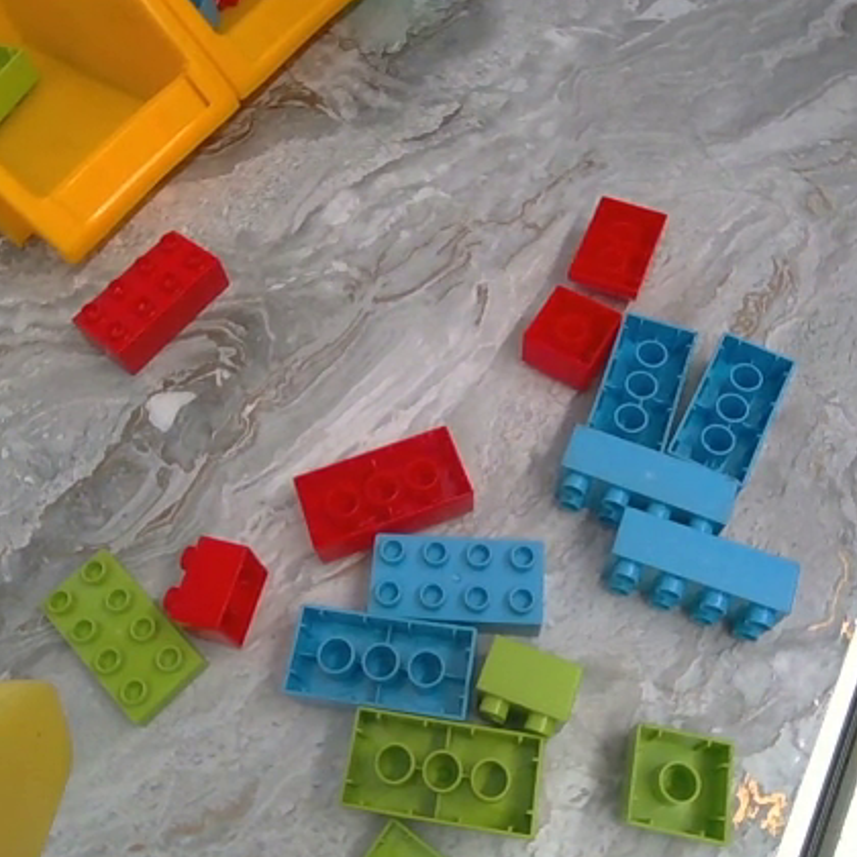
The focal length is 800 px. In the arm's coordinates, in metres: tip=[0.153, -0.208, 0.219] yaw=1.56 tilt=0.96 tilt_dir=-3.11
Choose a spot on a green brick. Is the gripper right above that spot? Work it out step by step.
Green brick: pixel (462, 774)
Going straight down, the gripper lands at: (493, 820)
Error right in the image ≈ -0.010 m
Error up in the image ≈ 0.014 m
Image right, in the arm's axes = (cos(yaw), sin(yaw)) = (cos(1.56), sin(1.56)) = (0.011, 1.000)
Image up, in the arm's axes = (-sin(yaw), cos(yaw)) = (-1.000, 0.011)
Move = error right × image right + error up × image up = -0.010 × (0.011, 1.000) + 0.014 × (-1.000, 0.011) = (-0.014, -0.010) m
Goal = tip + move = (0.153, -0.208) + (-0.014, -0.010) = (0.139, -0.218) m
Distance to move = √((-0.014)² + (-0.010)²) = 0.017 m
Lined up (within 0.02 m)? 0.017 < 0.02, so yes
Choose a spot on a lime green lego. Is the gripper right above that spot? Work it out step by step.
Lime green lego: pixel (143, 662)
Going straight down, the gripper lands at: (493, 820)
Error right in the image ≈ -0.128 m
Error up in the image ≈ 0.053 m
Image right, in the arm's axes = (cos(yaw), sin(yaw)) = (cos(1.56), sin(1.56)) = (0.011, 1.000)
Image up, in the arm's axes = (-sin(yaw), cos(yaw)) = (-1.000, 0.011)
Move = error right × image right + error up × image up = -0.128 × (0.011, 1.000) + 0.053 × (-1.000, 0.011) = (-0.054, -0.127) m
Goal = tip + move = (0.153, -0.208) + (-0.054, -0.127) = (0.099, -0.335) m
Distance to move = √((-0.054)² + (-0.127)²) = 0.138 m
Lined up (within 0.02 m)? 0.138 ≥ 0.02, so no
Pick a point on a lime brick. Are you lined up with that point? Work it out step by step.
Lime brick: pixel (529, 686)
Going straight down, the gripper lands at: (493, 820)
Error right in the image ≈ 0.013 m
Error up in the image ≈ 0.039 m
Image right, in the arm's axes = (cos(yaw), sin(yaw)) = (cos(1.56), sin(1.56)) = (0.011, 1.000)
Image up, in the arm's axes = (-sin(yaw), cos(yaw)) = (-1.000, 0.011)
Move = error right × image right + error up × image up = 0.013 × (0.011, 1.000) + 0.039 × (-1.000, 0.011) = (-0.039, 0.013) m
Goal = tip + move = (0.153, -0.208) + (-0.039, 0.013) = (0.114, -0.195) m
Distance to move = √((-0.039)² + 0.013²) = 0.041 m
Lined up (within 0.02 m)? 0.041 ≥ 0.02, so no
